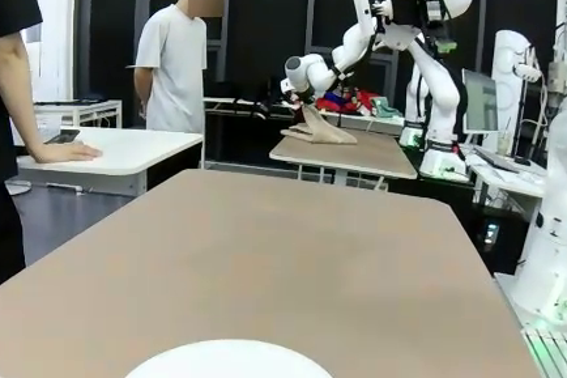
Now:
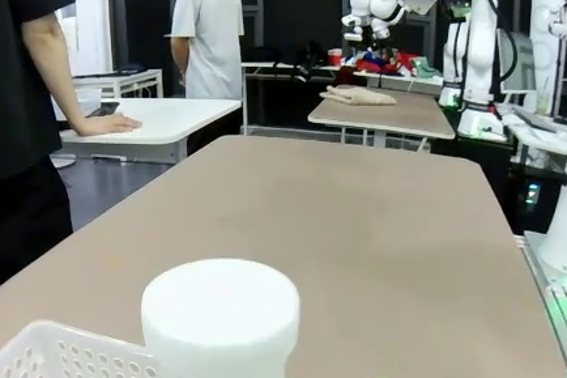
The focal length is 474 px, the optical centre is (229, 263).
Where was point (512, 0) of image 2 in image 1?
[476, 41]
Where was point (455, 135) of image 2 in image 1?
[417, 175]
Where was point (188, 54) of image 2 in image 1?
[151, 85]
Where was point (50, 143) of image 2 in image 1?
[6, 168]
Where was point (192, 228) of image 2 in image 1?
[155, 267]
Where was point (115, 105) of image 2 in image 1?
[75, 133]
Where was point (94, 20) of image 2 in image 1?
[58, 46]
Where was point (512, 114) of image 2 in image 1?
[474, 154]
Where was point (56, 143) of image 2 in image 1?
[13, 169]
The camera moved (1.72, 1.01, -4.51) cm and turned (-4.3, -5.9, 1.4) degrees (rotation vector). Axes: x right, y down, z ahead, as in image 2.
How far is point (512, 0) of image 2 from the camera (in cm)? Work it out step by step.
In image 1: (476, 41)
Lens distortion: too large to triangulate
Depth ≈ 342.5 cm
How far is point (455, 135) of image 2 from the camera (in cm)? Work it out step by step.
In image 1: (417, 175)
Lens distortion: too large to triangulate
Depth ≈ 175.4 cm
